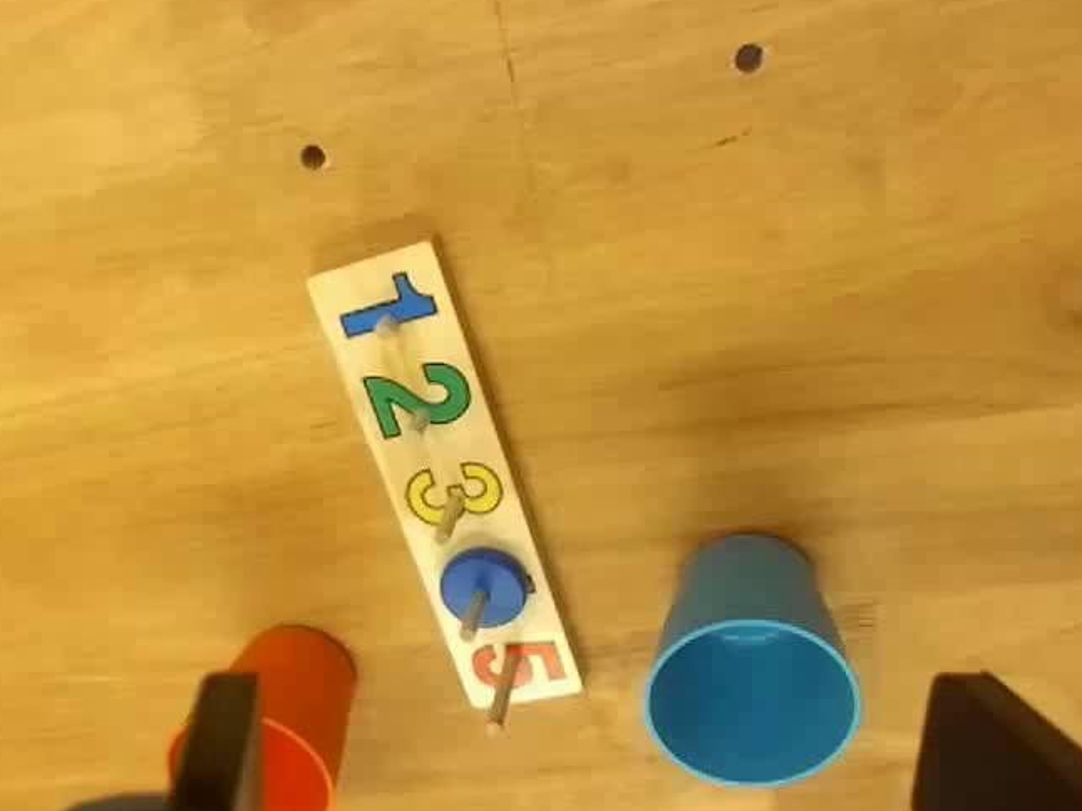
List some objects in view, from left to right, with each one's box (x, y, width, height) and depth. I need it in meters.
1. wooden number peg board: [308, 241, 275, 468], 0.482 m
2. blue disc: [439, 548, 92, 79], 0.524 m
3. blue cup: [645, 533, 216, 255], 0.509 m

